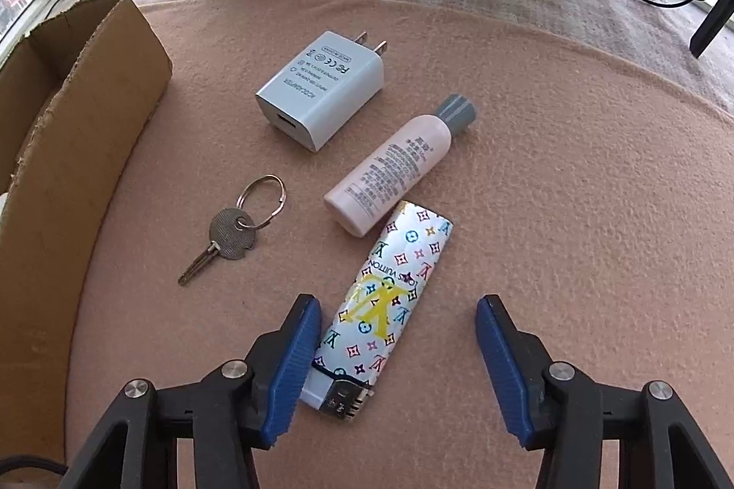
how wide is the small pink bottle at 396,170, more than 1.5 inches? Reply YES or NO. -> NO.
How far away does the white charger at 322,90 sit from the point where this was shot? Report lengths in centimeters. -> Roughly 13 centimeters.
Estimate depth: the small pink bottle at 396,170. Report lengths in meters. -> 0.12 meters.
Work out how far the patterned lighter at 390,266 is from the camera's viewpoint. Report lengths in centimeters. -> I'd say 12 centimeters.
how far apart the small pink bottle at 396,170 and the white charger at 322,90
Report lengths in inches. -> Looks like 2 inches.
